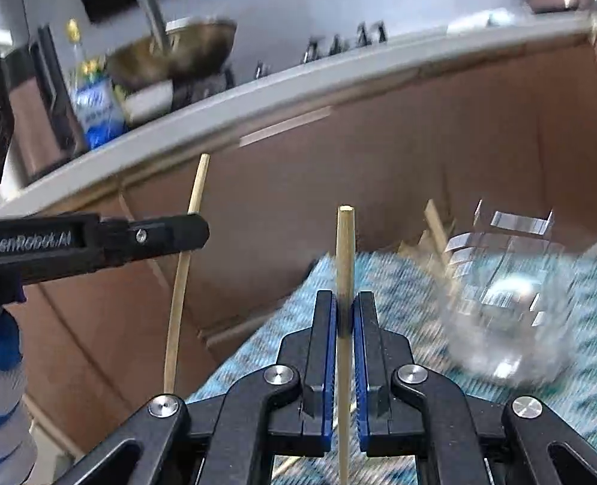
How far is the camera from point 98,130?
73.1cm

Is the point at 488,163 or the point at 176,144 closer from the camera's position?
the point at 176,144

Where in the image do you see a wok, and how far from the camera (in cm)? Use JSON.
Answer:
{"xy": [174, 45], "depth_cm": 61.0}

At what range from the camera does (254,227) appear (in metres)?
0.636

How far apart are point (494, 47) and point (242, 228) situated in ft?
2.014

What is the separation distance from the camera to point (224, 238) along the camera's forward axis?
63.2 centimetres

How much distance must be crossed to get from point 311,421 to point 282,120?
1.828 ft

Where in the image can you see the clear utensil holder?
[507,309]

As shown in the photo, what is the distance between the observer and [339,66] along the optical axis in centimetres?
55.2

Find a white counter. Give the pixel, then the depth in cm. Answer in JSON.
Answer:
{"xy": [396, 51], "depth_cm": 55.9}

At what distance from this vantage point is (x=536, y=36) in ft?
1.958

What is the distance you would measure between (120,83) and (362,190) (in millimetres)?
582

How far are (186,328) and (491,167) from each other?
0.707 m

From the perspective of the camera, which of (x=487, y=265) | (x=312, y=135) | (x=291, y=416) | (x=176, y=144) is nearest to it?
(x=291, y=416)

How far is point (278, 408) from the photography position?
7.5cm

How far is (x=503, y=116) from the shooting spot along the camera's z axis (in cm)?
66.0

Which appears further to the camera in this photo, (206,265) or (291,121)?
(206,265)

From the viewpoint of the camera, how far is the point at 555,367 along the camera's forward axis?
288 millimetres

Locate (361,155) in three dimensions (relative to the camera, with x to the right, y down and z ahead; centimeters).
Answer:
(10.9, -15.2, 62.8)

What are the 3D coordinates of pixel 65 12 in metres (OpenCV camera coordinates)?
(-0.769, -0.683, 0.821)
